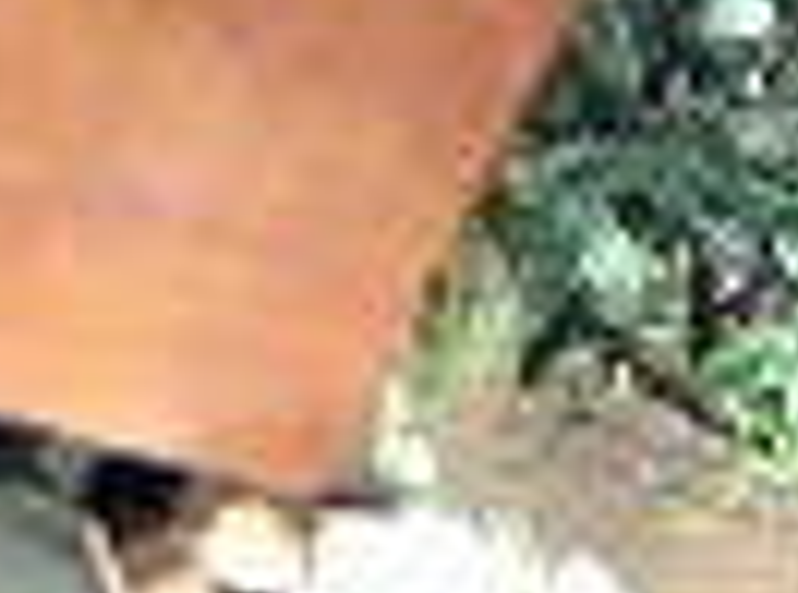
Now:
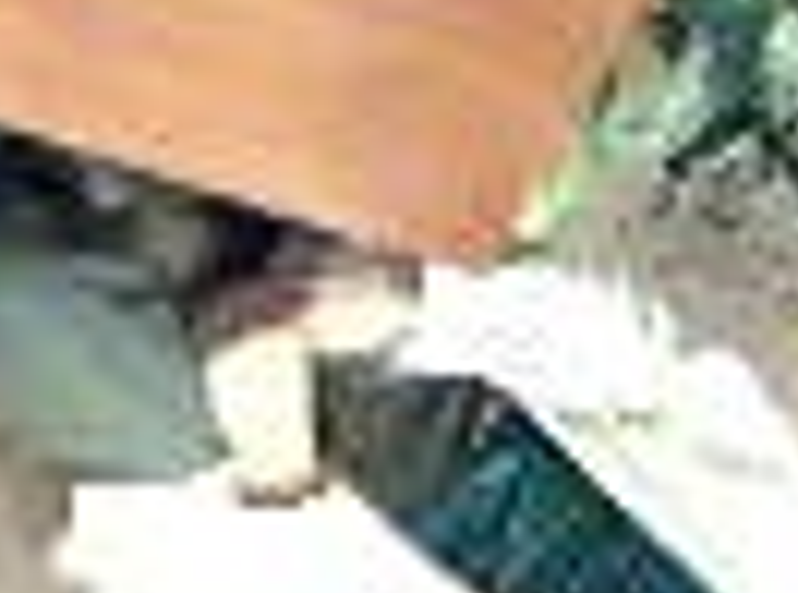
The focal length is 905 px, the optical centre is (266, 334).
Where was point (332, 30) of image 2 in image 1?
[167, 305]
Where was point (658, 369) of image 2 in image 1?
[527, 585]
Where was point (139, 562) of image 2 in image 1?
out of view
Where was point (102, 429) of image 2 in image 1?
out of view
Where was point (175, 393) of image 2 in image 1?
out of view
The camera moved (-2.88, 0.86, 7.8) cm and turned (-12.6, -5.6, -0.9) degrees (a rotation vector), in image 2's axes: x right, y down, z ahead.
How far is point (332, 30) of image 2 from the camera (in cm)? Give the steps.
Same point in image 1: (167, 305)
Lens distortion: too large to triangulate
Depth by eye ~ 32.7 cm
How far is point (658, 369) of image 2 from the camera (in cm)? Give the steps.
Same point in image 1: (527, 585)
Lens distortion: too large to triangulate
Depth by eye ~ 79.7 cm
